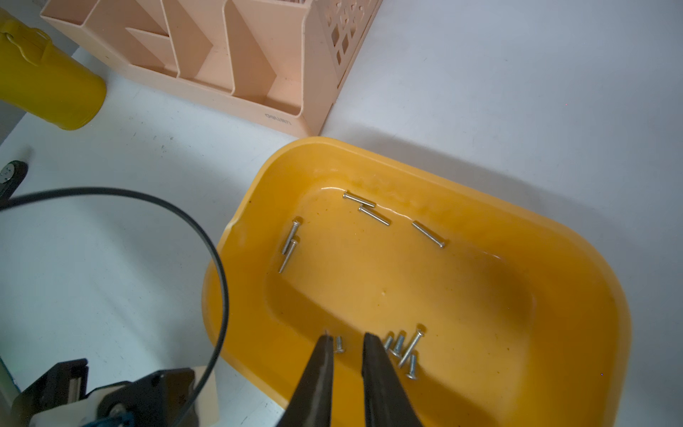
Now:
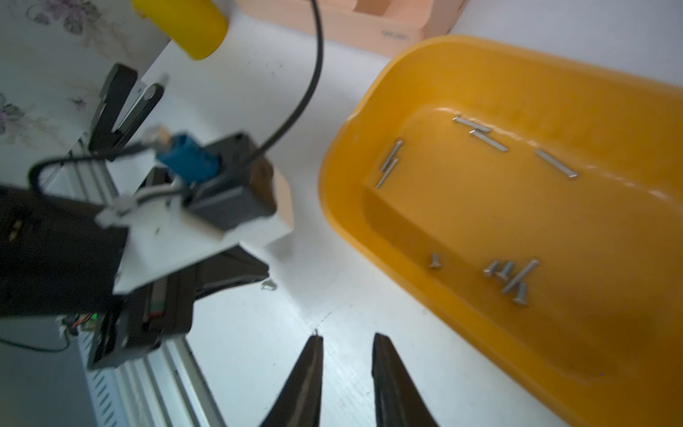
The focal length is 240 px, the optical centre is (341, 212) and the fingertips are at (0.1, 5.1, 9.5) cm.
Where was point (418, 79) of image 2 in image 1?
[300, 168]
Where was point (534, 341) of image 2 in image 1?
[427, 409]
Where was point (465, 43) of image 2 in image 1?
[334, 146]
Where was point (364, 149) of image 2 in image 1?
[258, 241]
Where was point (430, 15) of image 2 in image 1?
[304, 108]
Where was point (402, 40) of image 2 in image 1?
[285, 123]
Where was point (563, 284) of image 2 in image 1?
[443, 348]
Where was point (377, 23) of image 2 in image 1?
[259, 108]
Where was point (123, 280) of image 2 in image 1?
out of view
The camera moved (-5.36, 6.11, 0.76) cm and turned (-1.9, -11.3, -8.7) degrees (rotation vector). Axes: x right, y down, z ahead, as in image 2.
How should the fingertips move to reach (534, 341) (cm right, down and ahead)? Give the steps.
Same point in image 1: (427, 409)
Lens distortion: small
With the camera's turn undone = (427, 409) rotated by (1.9, 11.3, 8.7) degrees = (448, 426)
Shift in x = 448 - 534 = -86 px
Pixels from centre = 448 - 341 = 107 px
Depth = (focal length * move right - pixels from centre * move ahead) / shift = (240 * (-5.36) - 107 * 0.76) / (-86) = (-1286.4 - 81.32) / (-86) = -1367.72 / (-86) = 15.9 cm
Right of the camera ~ 12.8 cm
Down from the camera ~ 8.0 cm
Offset = (right, down, depth) - fingertips = (12.8, 8.0, 15.9) - (0.1, 5.1, 9.5) = (12.7, 2.9, 6.4) cm
Between the fingers? no
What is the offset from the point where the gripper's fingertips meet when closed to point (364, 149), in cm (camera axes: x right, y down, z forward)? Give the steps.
Same point in image 1: (258, 241)
Lens distortion: small, but non-square pixels can throw off triangulation
Depth by eye ~ 21.5 cm
Right of the camera ~ 2.1 cm
Down from the camera ~ -5.2 cm
Offset = (right, down, depth) - fingertips = (2.1, -5.2, 21.5) - (0.1, 5.1, 9.5) = (2.0, -10.3, 12.0) cm
Between the fingers? no
